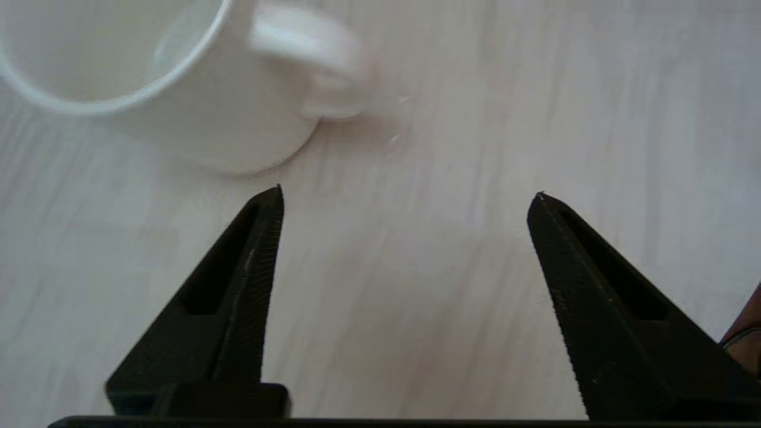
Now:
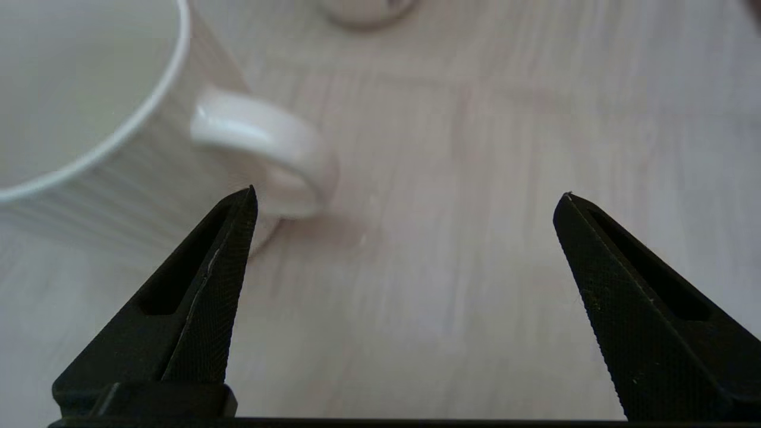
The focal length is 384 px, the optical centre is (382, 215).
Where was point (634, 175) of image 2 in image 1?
[653, 78]
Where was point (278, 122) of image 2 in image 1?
[325, 31]
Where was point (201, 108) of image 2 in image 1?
[259, 17]
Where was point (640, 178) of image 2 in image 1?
[659, 82]
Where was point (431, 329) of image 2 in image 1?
[454, 216]
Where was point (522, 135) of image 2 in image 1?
[550, 37]
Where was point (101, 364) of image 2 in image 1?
on the gripper
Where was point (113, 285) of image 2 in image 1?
[179, 179]
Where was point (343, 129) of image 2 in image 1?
[375, 31]
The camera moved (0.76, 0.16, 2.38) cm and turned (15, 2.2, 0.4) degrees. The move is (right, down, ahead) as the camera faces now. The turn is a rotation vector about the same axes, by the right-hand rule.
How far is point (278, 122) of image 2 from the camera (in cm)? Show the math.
In image 1: (325, 31)
Lens distortion: small
With the camera's turn undone = (325, 31) rotated by (-15, -2.2, -0.4) degrees = (314, 143)
Disparity in x = 314 - 278 = 36 px
Pixels from centre = 314 - 382 = -68 px
Depth = (focal length × move right - pixels from centre × move ahead) / disparity = (384 × 0.76 - (-68) × 2.38) / 36 = (291.84 - (-161.84)) / 36 = 453.68 / 36 = 12.6 cm
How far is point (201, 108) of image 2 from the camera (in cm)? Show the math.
In image 1: (259, 17)
Lens distortion: small
With the camera's turn undone = (259, 17) rotated by (-15, -2.2, -0.4) degrees = (254, 131)
Disparity in x = 254 - 201 = 53 px
Pixels from centre = 254 - 382 = -128 px
Depth = (focal length × move right - pixels from centre × move ahead) / disparity = (384 × 0.76 - (-128) × 2.38) / 53 = (291.84 - (-304.64)) / 53 = 596.48 / 53 = 11.3 cm
